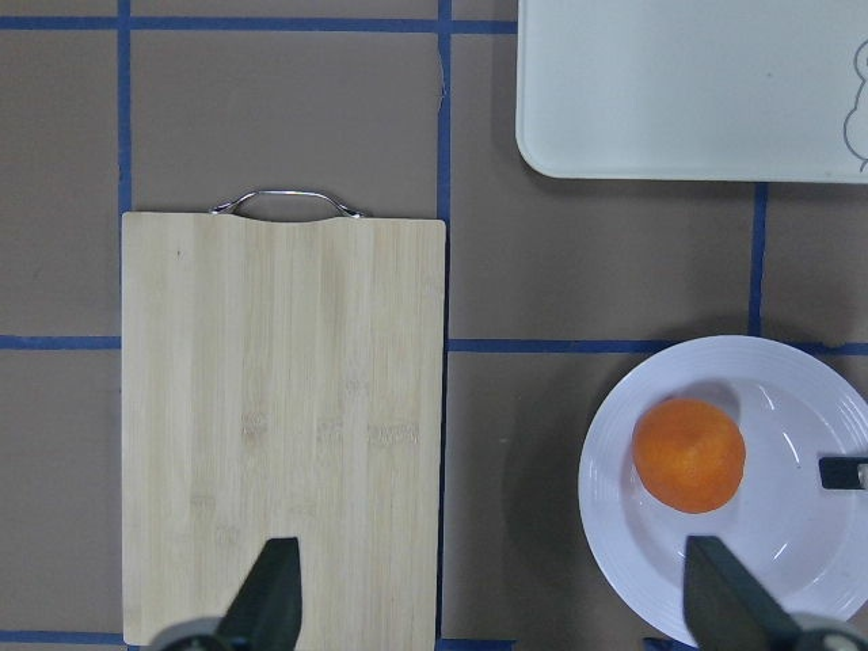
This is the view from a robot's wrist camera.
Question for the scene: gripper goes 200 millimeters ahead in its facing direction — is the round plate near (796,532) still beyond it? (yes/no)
Yes

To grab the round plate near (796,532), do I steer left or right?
Right

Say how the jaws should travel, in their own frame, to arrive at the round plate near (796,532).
Right by 266 millimeters, down by 136 millimeters, forward by 313 millimeters

